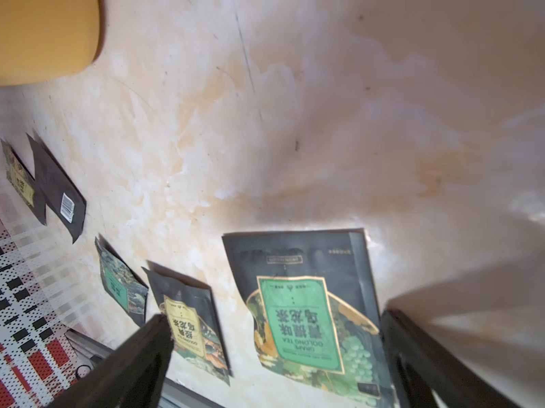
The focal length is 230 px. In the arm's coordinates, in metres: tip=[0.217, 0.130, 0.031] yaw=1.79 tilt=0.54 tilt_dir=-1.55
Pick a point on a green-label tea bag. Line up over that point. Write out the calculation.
Green-label tea bag: pixel (303, 279)
Spot straight below the gripper: (302, 290)
Error right in the picture ~ 0.000 m
Error up in the picture ~ 0.006 m
Picture right, in the arm's axes = (cos(yaw), sin(yaw)) = (cos(1.79), sin(1.79)) = (-0.217, 0.976)
Picture up, in the arm's axes = (-sin(yaw), cos(yaw)) = (-0.976, -0.217)
Move = error right * picture right + error up * picture up = 0.000 * (-0.217, 0.976) + 0.006 * (-0.976, -0.217) = (-0.006, -0.001) m
Target = tip + move = (0.217, 0.130) + (-0.006, -0.001) = (0.211, 0.129) m
Length of the move = sqrt((-0.006)**2 + (-0.001)**2) = 0.006 m
Lined up already (within 0.02 m)? 0.006 < 0.02, so yes
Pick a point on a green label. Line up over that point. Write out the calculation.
Green label: pixel (296, 305)
Spot straight below the gripper: (302, 290)
Error right in the picture ~ -0.002 m
Error up in the picture ~ -0.011 m
Picture right, in the arm's axes = (cos(yaw), sin(yaw)) = (cos(1.79), sin(1.79)) = (-0.217, 0.976)
Picture up, in the arm's axes = (-sin(yaw), cos(yaw)) = (-0.976, -0.217)
Move = error right * picture right + error up * picture up = -0.002 * (-0.217, 0.976) + (-0.011) * (-0.976, -0.217) = (0.011, 0.000) m
Target = tip + move = (0.217, 0.130) + (0.011, 0.000) = (0.228, 0.130) m
Length of the move = sqrt(0.011**2 + 0.000**2) = 0.011 m
Lined up already (within 0.02 m)? 0.011 < 0.02, so yes
